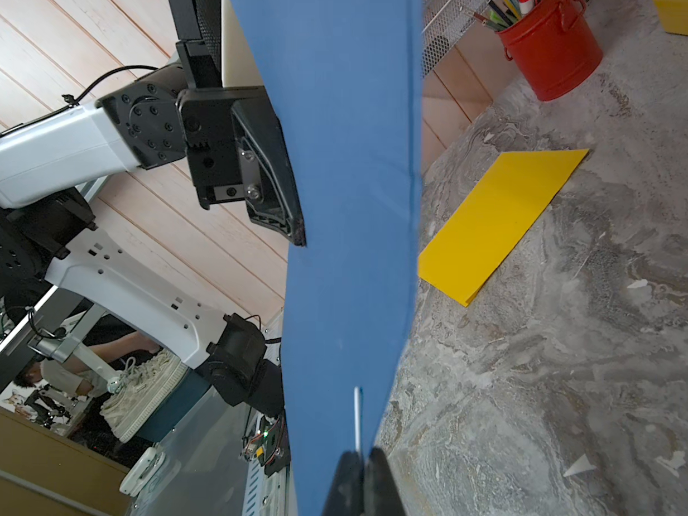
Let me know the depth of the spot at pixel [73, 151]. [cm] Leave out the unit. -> 33.2
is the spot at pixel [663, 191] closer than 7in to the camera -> no
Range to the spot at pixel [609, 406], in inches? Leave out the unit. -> 9.3
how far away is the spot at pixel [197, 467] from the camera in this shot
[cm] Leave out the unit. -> 69.5
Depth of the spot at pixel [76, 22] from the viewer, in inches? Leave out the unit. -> 25.3
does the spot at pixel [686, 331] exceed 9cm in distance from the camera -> yes
